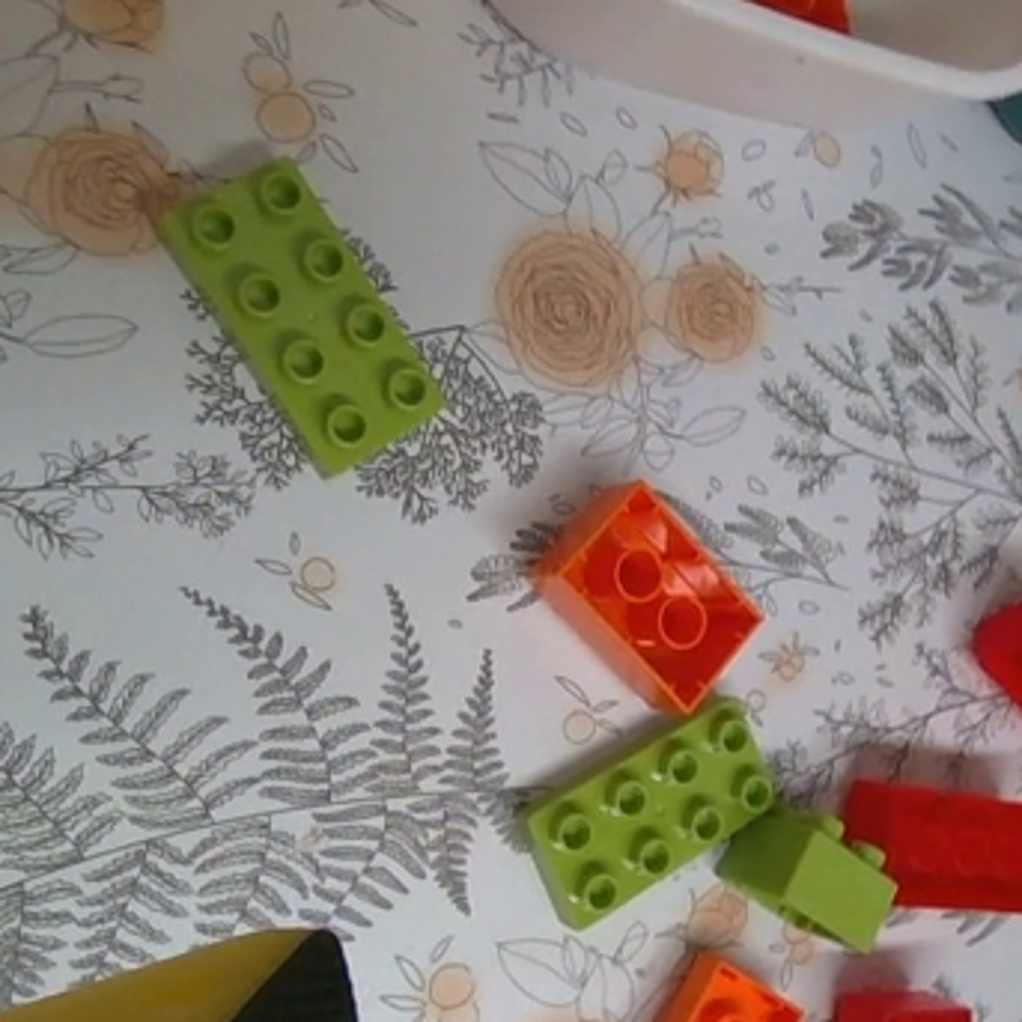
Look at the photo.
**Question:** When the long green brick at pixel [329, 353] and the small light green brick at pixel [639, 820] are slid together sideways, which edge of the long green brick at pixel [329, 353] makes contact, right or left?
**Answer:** Right.

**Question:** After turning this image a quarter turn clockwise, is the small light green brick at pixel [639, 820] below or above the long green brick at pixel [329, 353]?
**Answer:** Below.

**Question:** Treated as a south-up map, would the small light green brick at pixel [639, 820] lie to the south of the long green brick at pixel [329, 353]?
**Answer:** No.

